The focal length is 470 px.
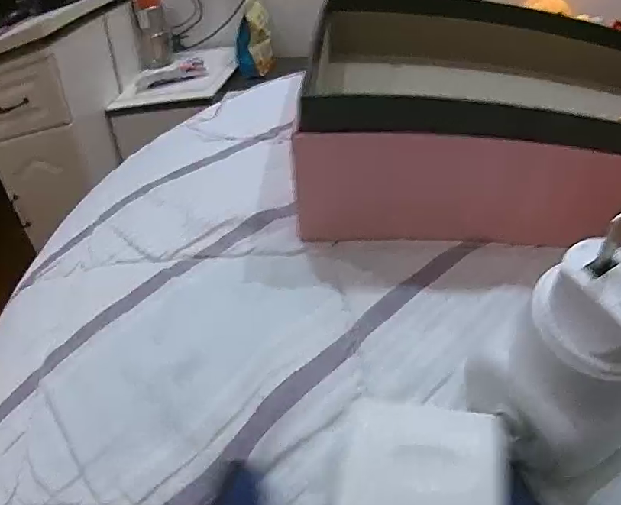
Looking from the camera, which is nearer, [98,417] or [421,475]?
[421,475]

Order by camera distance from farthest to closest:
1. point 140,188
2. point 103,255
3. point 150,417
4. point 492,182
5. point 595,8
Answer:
point 595,8
point 140,188
point 103,255
point 492,182
point 150,417

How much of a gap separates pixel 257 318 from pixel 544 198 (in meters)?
0.115

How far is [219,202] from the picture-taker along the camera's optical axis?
205 millimetres

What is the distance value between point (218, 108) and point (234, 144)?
5.7cm

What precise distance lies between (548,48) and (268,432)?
0.365 m

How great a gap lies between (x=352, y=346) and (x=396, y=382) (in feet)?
0.060

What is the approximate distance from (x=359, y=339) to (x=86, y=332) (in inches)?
3.75

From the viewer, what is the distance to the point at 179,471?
112 millimetres

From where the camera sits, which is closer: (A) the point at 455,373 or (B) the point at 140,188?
(A) the point at 455,373

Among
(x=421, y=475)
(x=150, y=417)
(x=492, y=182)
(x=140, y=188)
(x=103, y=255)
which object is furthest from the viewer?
(x=140, y=188)

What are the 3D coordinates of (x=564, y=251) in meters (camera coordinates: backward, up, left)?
(-0.175, 0.004, -0.103)

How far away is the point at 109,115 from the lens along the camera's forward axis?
43.91 inches

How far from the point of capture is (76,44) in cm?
93.8

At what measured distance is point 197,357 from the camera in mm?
141

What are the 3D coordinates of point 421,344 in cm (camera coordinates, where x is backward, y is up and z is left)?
(-14.0, -2.8, -3.4)

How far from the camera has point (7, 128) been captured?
965mm

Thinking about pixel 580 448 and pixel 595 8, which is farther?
pixel 595 8

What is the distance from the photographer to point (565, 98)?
302 mm

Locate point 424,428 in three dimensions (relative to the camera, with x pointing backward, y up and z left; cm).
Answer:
(-10.0, -4.0, -2.6)

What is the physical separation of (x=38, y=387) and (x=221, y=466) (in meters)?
0.074

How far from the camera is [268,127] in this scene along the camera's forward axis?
0.262m

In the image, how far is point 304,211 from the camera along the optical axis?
176mm
